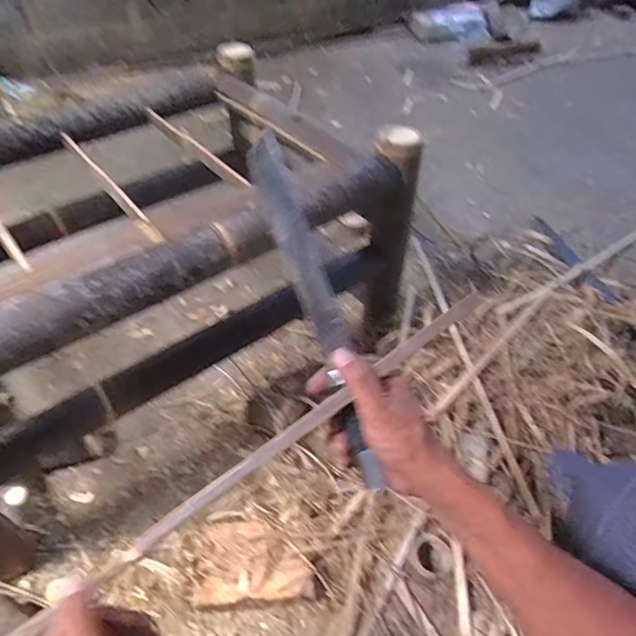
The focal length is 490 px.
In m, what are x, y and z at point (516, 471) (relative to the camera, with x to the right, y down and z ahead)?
(0.308, 0.237, 0.761)

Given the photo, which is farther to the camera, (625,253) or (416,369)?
(625,253)

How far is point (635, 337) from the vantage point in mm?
948

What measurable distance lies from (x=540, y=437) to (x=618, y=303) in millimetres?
440

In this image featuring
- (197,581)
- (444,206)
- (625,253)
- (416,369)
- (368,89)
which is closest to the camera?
(197,581)

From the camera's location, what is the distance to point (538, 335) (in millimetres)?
893

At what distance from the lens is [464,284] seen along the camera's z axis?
108.7 centimetres

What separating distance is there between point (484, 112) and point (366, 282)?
1.133m

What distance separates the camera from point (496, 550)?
37.7 cm

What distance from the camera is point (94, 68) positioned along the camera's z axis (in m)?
1.886

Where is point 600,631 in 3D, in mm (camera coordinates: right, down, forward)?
(201, 223, 348)

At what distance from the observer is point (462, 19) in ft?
6.014

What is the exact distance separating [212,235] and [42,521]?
0.554 m

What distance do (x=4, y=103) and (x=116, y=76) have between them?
40.0 cm

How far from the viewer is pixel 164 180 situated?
101.6 cm

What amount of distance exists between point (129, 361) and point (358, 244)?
0.627m

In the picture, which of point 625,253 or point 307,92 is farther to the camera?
point 307,92

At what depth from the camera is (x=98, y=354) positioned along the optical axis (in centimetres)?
102.3

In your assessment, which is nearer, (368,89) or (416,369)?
(416,369)

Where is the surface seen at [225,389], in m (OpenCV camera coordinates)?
(-0.181, 0.139, 0.966)

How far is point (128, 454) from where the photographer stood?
2.881 feet

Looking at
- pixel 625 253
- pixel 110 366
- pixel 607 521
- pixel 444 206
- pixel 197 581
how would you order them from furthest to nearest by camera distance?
pixel 444 206
pixel 625 253
pixel 110 366
pixel 197 581
pixel 607 521

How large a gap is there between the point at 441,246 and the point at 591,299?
0.357 m
